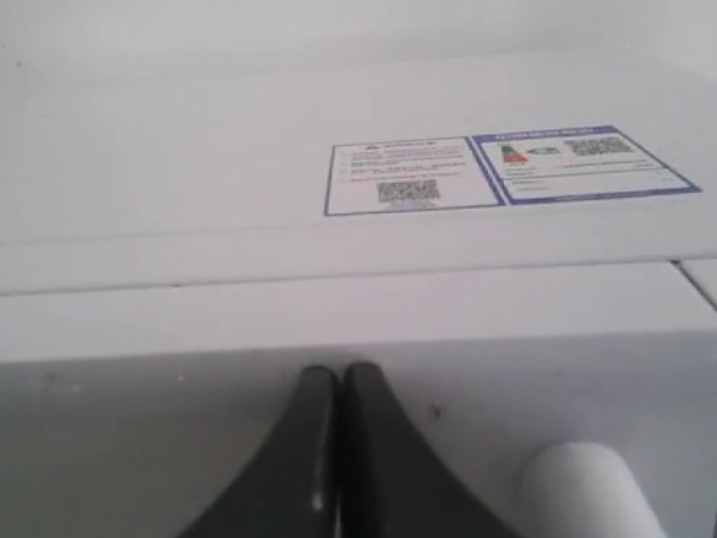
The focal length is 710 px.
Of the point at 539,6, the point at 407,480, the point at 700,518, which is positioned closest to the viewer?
the point at 407,480

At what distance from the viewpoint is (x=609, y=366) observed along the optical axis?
119 mm

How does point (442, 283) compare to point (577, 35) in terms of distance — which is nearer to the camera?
point (442, 283)

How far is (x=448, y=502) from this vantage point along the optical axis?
0.255 ft

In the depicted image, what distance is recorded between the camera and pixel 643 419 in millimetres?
123

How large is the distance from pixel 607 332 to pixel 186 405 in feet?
0.232

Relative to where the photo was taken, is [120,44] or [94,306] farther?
[120,44]

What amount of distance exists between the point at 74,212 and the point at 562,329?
0.427ft

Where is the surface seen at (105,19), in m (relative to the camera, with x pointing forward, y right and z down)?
(0.414, -0.150, -0.148)

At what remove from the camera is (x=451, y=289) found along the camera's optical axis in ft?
0.439

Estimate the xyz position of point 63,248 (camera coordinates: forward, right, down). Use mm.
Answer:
(164, -68, -5)

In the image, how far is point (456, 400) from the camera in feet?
0.397

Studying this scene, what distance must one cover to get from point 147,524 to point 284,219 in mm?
73

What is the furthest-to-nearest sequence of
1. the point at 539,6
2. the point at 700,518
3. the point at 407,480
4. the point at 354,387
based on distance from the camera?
the point at 539,6, the point at 700,518, the point at 354,387, the point at 407,480

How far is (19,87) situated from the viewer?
0.430 meters

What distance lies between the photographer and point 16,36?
41.8cm

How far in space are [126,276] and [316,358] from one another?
52 mm

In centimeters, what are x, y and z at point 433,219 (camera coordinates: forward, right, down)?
(16.6, 1.8, -1.2)

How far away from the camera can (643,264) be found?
139 millimetres

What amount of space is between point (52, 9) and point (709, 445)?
0.415 m

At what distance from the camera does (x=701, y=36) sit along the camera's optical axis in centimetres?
42.0

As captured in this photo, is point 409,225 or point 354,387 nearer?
point 354,387

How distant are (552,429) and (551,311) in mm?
20
